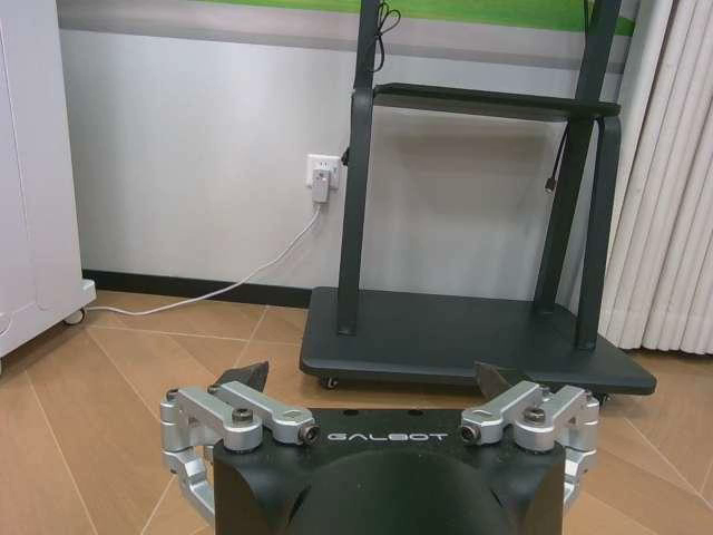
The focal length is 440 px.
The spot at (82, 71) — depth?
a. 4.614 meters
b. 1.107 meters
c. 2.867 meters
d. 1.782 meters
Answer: b
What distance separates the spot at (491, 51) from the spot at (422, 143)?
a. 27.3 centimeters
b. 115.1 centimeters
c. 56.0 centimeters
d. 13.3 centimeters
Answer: a
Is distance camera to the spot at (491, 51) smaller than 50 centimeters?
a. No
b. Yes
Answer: a
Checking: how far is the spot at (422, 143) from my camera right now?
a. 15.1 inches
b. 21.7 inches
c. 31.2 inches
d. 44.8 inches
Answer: d
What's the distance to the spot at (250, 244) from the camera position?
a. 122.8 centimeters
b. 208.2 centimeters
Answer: a
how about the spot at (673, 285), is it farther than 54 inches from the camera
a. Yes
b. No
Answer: b
